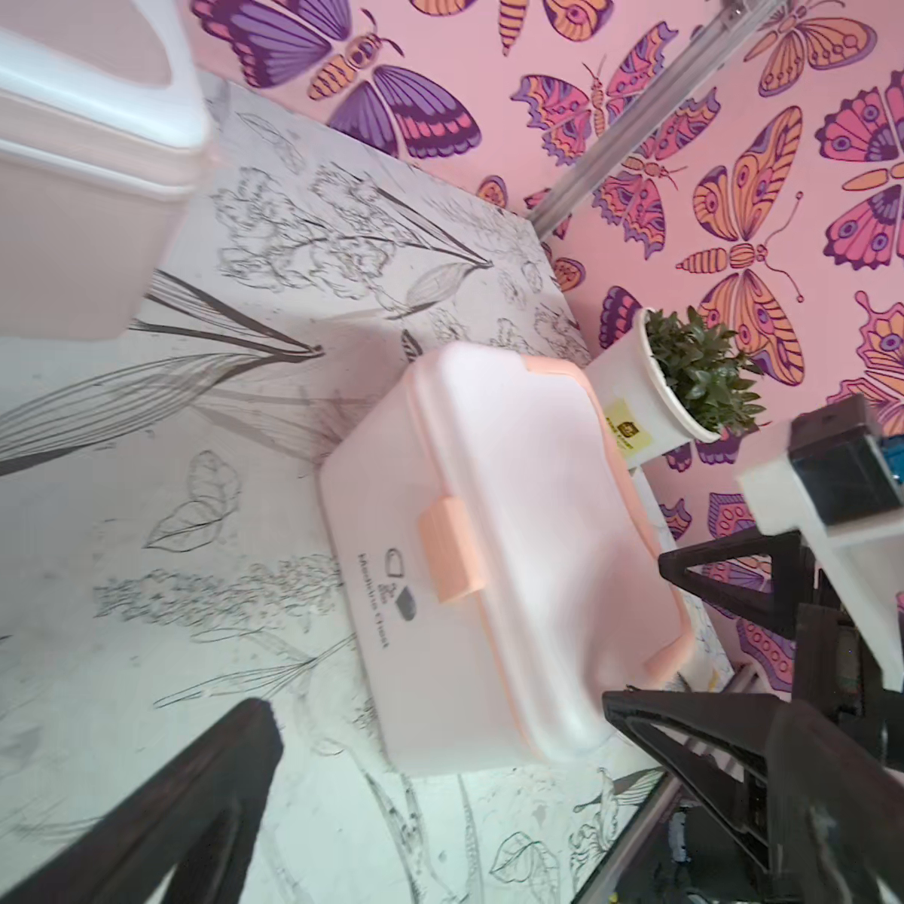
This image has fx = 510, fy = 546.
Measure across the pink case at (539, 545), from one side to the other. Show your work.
Actual size ≈ 20.1 cm
Edge pixels: (348, 595), (646, 518)
Apparent size = √((646 − 348)² + (595 − 518)²) = 308 px
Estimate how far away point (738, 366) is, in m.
0.547
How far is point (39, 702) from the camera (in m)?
0.220
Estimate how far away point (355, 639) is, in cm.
33.4
